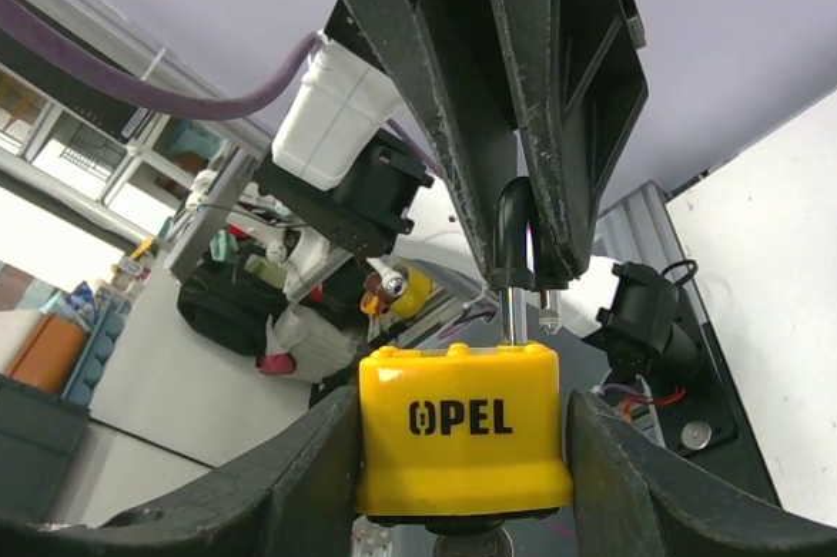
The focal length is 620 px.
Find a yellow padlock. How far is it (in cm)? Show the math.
Location: (458, 403)
Opposite edges: (364, 434), (560, 428)
Span in the image = √((560 − 364)² + (434 − 428)²) = 196 px
Actual span ≈ 4.2 cm
Depth = focal length × actual span / span in the image = 620 × 4.2 / 196 = 13.3 cm
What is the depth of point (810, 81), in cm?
70.9
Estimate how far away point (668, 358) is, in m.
0.587
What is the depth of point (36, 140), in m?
2.305
